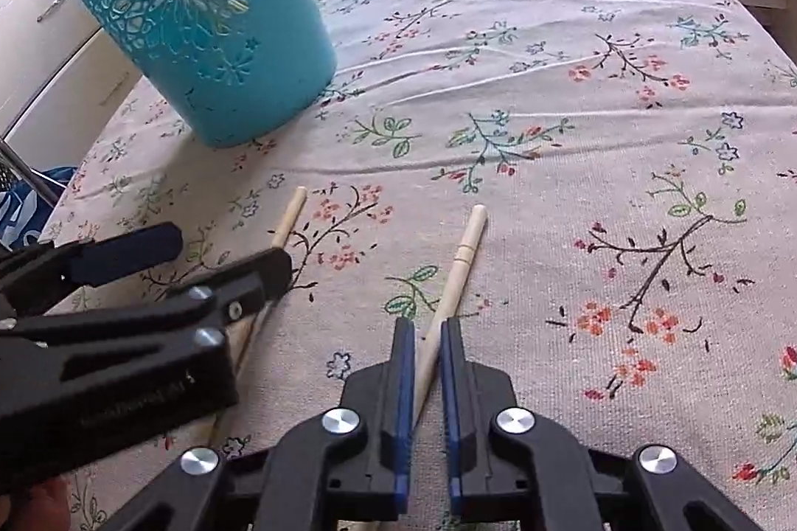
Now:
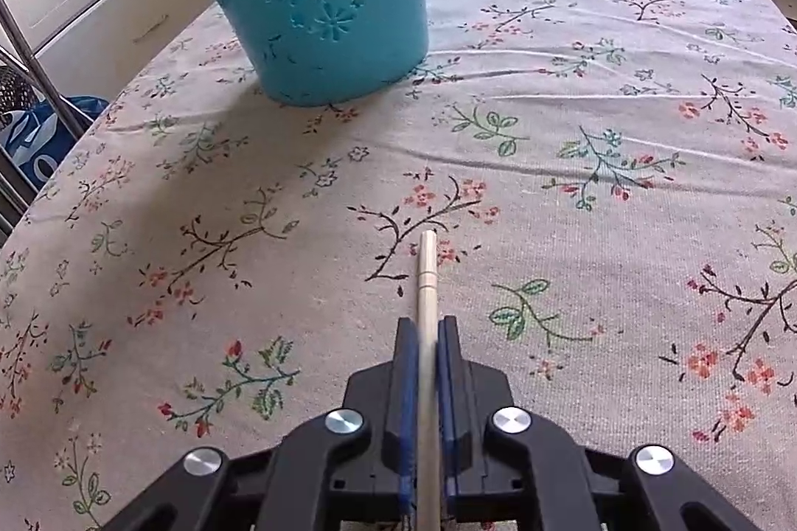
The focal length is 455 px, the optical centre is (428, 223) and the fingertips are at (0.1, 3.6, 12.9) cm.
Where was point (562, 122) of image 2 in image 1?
[452, 112]
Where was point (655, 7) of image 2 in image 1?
out of view
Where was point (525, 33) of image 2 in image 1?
[423, 34]
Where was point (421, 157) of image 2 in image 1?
[327, 173]
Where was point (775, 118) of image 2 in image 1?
[676, 60]
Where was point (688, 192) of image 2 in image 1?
[577, 154]
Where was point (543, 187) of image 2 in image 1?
[433, 179]
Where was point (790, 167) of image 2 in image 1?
[692, 106]
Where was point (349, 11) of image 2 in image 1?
[246, 54]
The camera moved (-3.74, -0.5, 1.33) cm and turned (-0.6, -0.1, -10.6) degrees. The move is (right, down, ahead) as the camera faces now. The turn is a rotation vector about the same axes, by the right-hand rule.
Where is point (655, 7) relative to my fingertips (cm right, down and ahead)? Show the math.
Same point in image 1: out of view, so can't triangulate
Depth by eye ≈ 24.0 cm
Right of the camera ≈ 14.5 cm
Down from the camera ≈ -13.8 cm
Offset = (right, down, depth) - fingertips = (14.5, -13.8, 24.0) - (0.1, 3.6, 12.9) = (14.4, -17.4, 11.1) cm
Would closing now pinch that exact spot? no
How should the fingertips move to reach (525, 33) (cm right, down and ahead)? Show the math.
Same point in image 1: (423, 34)
Lens distortion: too large to triangulate
Depth by eye ≈ 24.0 cm
Right of the camera ≈ 5.5 cm
Down from the camera ≈ -10.9 cm
Offset = (right, down, depth) - fingertips = (5.5, -10.9, 24.0) - (0.1, 3.6, 12.9) = (5.4, -14.5, 11.1) cm
Would closing now pinch that exact spot? no
